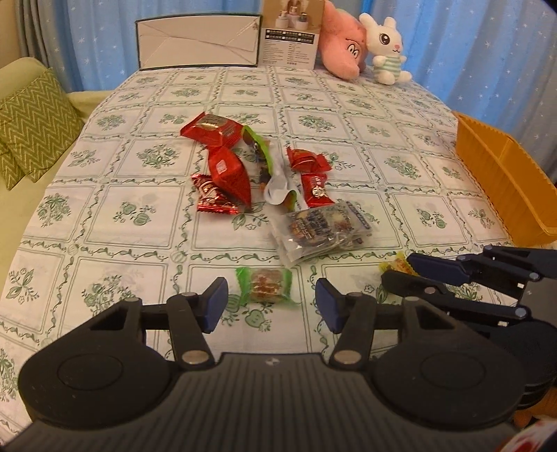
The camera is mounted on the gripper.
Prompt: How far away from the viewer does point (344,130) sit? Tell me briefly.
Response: In camera coordinates, point (344,130) has a depth of 34.5 cm.

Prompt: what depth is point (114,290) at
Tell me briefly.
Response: Measured from the camera, point (114,290) is 16.3 cm away.

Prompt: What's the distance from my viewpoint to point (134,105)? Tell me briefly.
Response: The camera sees point (134,105) at a depth of 34.2 cm.

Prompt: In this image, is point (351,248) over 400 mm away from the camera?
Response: nope

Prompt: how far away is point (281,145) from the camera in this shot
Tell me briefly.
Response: Along the camera's viewing axis, point (281,145) is 30.0 cm out.

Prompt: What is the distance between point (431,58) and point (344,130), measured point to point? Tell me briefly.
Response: Point (431,58) and point (344,130) sit about 70.6 cm from each other.

